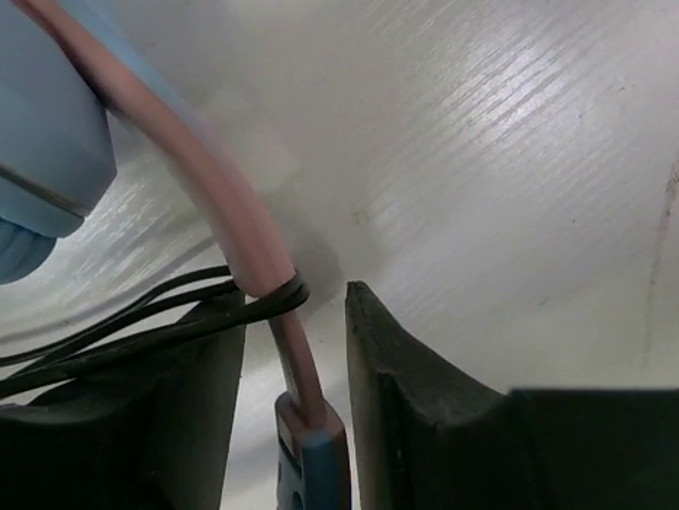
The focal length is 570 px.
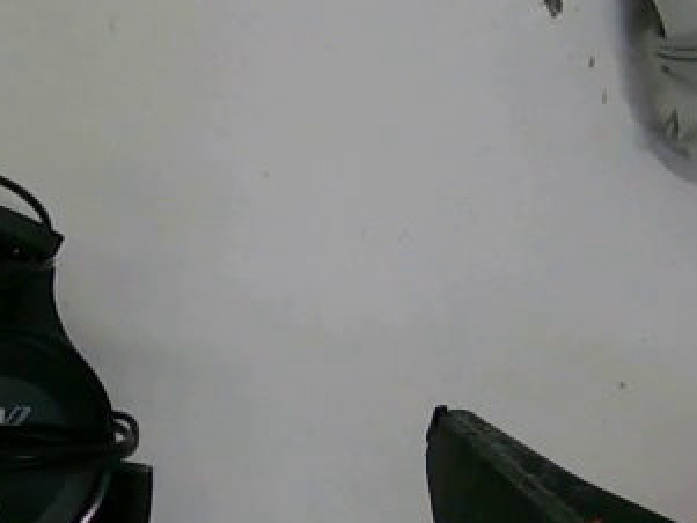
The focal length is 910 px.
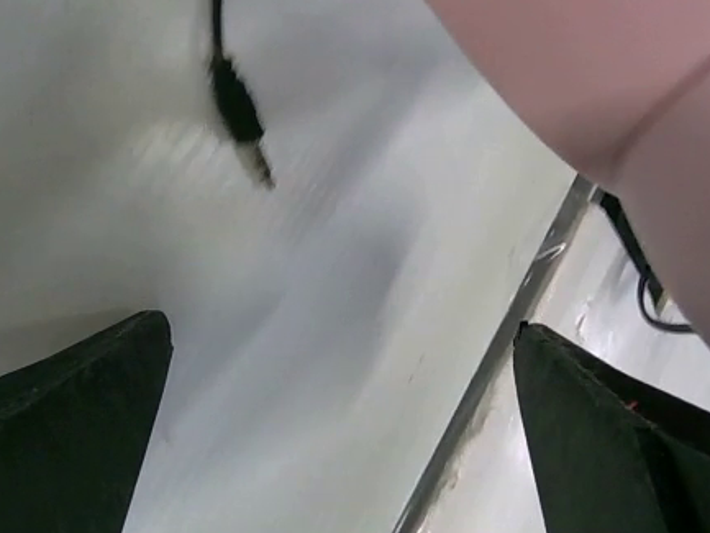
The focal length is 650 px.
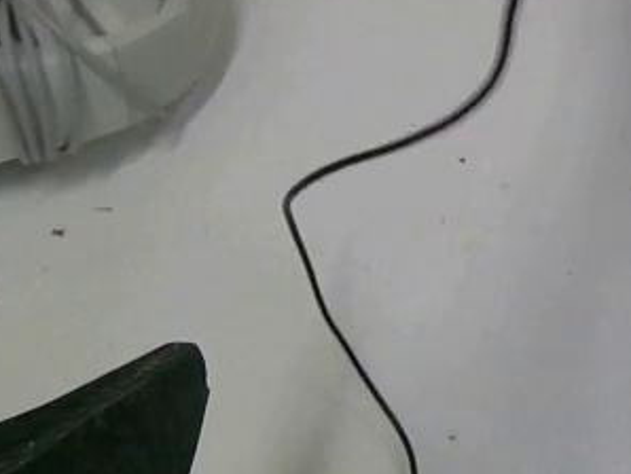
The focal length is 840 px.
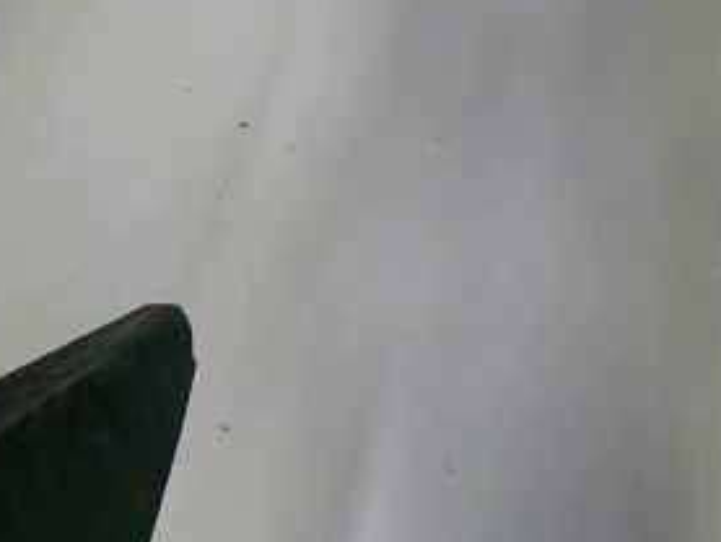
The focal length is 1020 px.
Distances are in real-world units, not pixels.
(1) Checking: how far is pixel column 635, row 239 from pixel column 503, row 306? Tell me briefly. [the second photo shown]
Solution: Around 113 mm, point to point.
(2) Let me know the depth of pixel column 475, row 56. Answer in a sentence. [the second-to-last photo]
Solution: It's about 421 mm away.
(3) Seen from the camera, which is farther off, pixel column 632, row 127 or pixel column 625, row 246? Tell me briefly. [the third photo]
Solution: Pixel column 625, row 246, by depth.
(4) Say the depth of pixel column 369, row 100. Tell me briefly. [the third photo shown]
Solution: 180 mm, roughly.
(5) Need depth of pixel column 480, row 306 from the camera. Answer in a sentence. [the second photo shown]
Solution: The depth is 429 mm.
